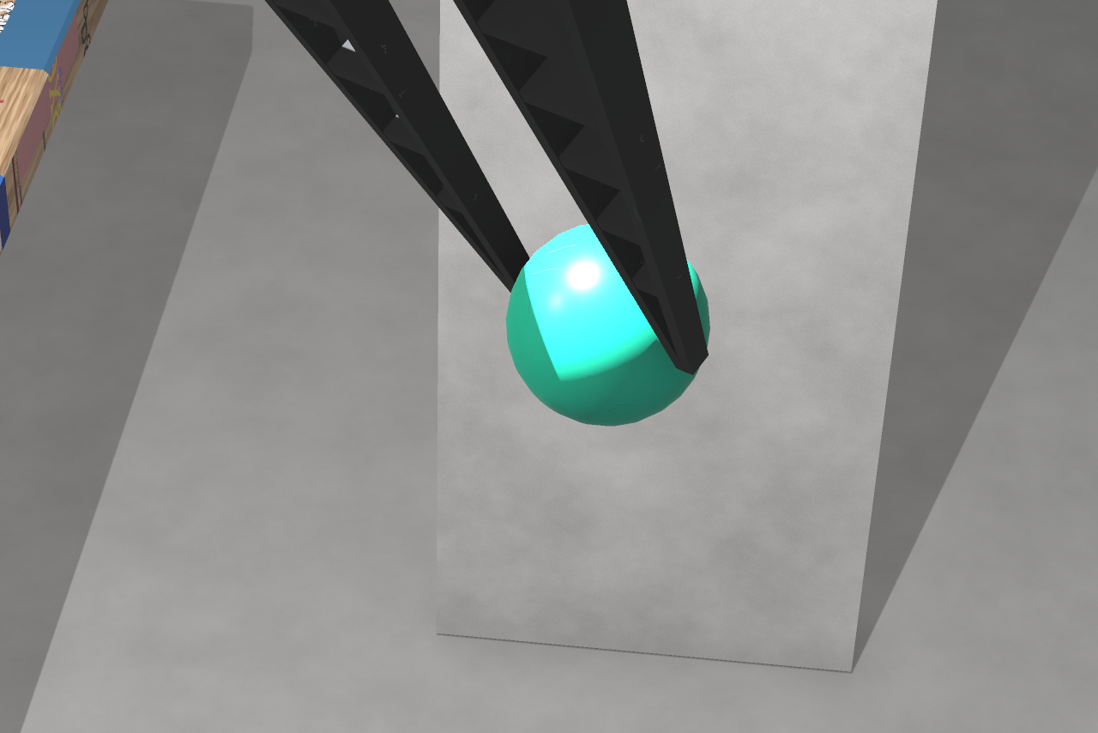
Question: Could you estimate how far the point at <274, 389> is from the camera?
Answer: About 6.5 feet.

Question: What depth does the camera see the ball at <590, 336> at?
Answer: About 1.8 feet.

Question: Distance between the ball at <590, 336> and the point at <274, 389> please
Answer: About 4.7 feet.

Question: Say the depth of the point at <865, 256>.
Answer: About 5.2 feet.

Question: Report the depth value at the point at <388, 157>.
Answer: About 7.2 feet.

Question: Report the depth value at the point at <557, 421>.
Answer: About 5.5 feet.

